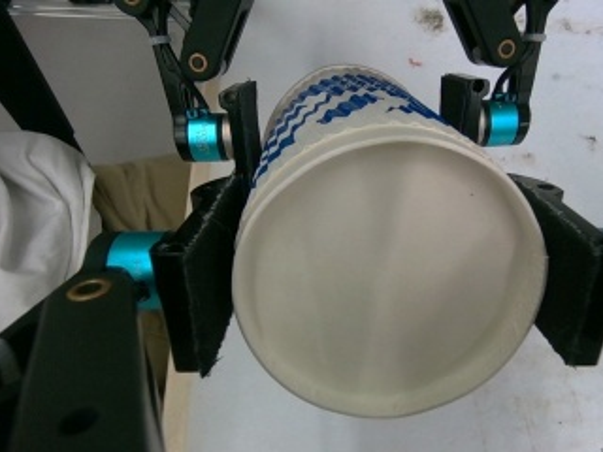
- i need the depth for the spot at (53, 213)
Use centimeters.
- I'd say 31.9 cm.
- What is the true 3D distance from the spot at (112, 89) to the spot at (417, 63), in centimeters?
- 120.1 cm
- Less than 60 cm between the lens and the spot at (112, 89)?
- no
